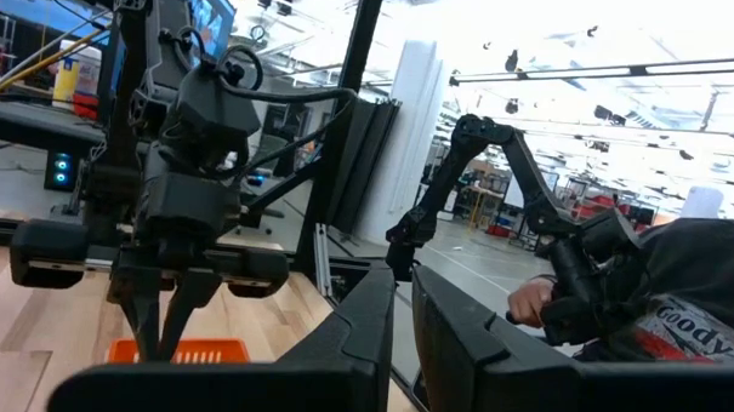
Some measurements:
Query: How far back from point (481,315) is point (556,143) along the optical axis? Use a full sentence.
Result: From the viewpoint, point (556,143) is farther than point (481,315) by approximately 4.09 m.
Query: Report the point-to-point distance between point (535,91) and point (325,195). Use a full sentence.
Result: Point (535,91) and point (325,195) sit about 4.15 m from each other.
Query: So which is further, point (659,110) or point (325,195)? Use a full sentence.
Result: Comparing point (659,110) with point (325,195), the object at greater depth is point (659,110).
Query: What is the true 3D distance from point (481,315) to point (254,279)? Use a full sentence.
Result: In the real scene, point (481,315) and point (254,279) are separated by 0.28 m, point to point.
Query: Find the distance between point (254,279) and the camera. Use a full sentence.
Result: The z-distance from the camera to point (254,279) is 0.32 m.
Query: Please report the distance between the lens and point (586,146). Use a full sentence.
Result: Point (586,146) is at a depth of 4.03 m.
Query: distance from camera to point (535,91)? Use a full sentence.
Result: The distance from the camera to point (535,91) is 4.20 m.
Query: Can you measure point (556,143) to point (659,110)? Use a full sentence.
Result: A string stretched from point (556,143) to point (659,110) would measure 0.94 m.
